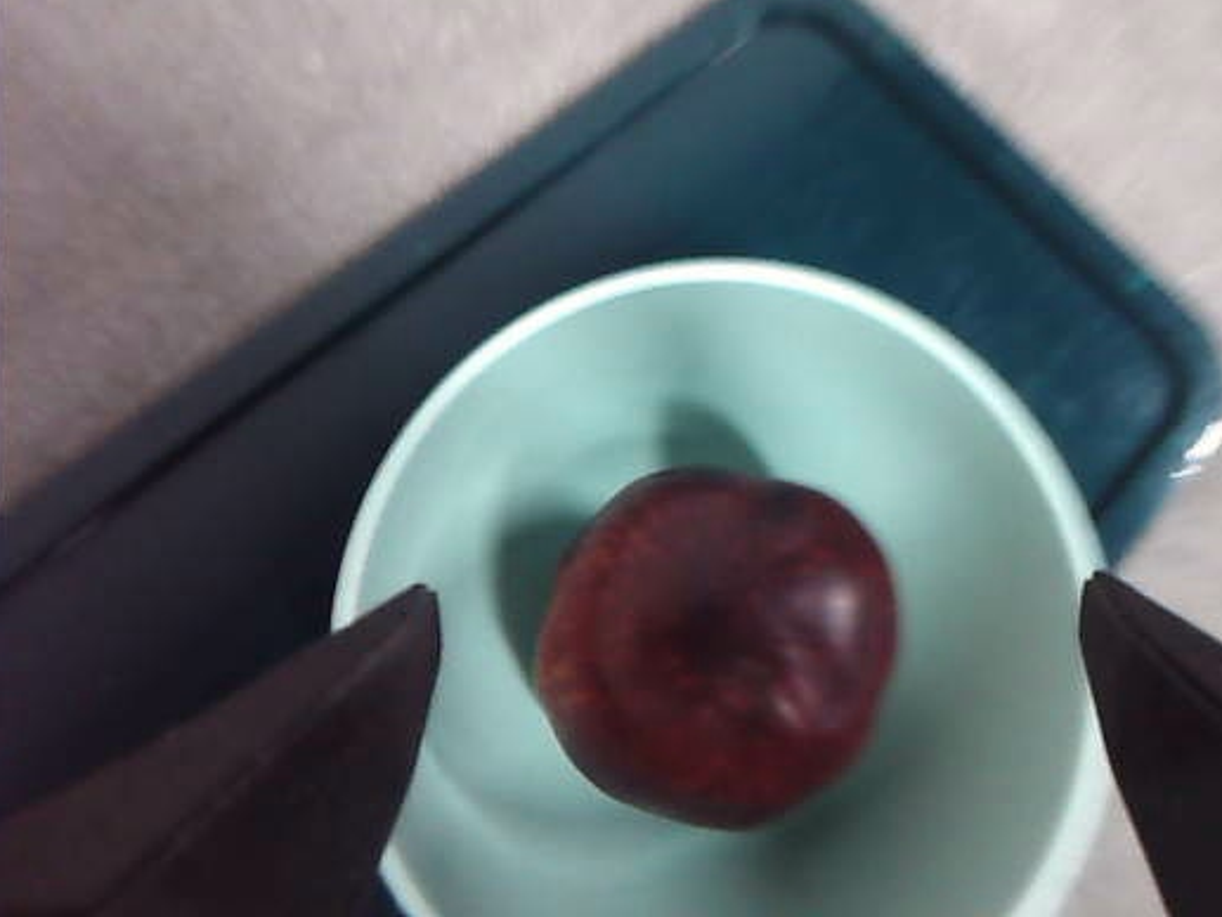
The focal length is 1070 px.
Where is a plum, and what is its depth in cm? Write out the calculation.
Location: (719, 646)
Edge pixels: (551, 595), (883, 695)
Apparent size = sqrt((883 - 551)**2 + (695 - 595)**2) = 347 px
Physical size ~ 6.2 cm
Depth = focal length * physical size / apparent size = 1070 * 6.2 / 347 = 19.1 cm
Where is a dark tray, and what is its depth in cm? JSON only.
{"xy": [937, 218], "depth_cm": 27.4}
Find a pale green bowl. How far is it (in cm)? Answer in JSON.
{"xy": [965, 469], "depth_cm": 20.8}
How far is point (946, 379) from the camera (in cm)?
20.3
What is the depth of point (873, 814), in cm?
20.7
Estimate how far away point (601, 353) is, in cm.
21.0
